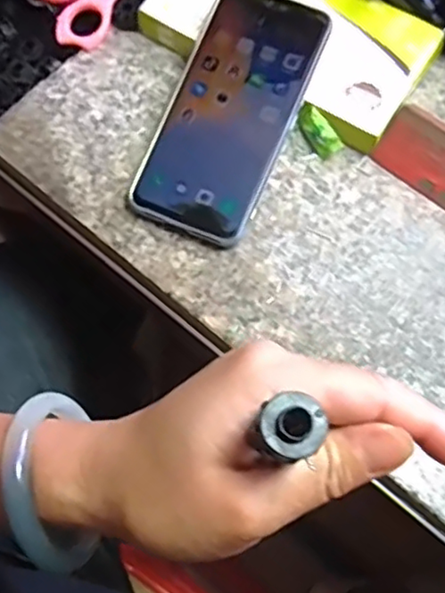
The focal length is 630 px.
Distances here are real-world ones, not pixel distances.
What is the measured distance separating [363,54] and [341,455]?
303mm

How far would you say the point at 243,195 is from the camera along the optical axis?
0.39m

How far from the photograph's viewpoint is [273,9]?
0.42 meters

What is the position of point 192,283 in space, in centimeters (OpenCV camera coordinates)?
(-1.8, -0.7, 38.3)

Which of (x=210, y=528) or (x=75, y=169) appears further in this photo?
(x=75, y=169)

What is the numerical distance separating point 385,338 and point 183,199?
147 millimetres

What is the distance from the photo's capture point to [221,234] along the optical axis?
385 millimetres

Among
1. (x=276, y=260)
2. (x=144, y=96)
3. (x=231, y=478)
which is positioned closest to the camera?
(x=231, y=478)

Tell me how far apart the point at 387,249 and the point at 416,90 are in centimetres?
11.8

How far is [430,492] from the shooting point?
33.5 centimetres

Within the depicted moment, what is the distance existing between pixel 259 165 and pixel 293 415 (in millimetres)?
249

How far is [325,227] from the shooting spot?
15.68 inches

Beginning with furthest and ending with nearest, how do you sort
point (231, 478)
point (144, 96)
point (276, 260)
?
1. point (144, 96)
2. point (276, 260)
3. point (231, 478)

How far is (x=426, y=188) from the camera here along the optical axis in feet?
1.33

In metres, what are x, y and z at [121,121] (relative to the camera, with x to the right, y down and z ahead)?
(-0.065, -0.112, 0.426)

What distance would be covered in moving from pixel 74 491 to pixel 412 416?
11.7 centimetres

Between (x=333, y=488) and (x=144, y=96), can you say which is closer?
(x=333, y=488)

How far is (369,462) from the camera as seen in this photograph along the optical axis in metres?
0.19

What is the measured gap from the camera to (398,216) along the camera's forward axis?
0.40m

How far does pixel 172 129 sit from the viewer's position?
40.4cm

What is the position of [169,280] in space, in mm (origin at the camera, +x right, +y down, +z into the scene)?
(-32, -8, 383)

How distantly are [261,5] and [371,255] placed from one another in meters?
0.17
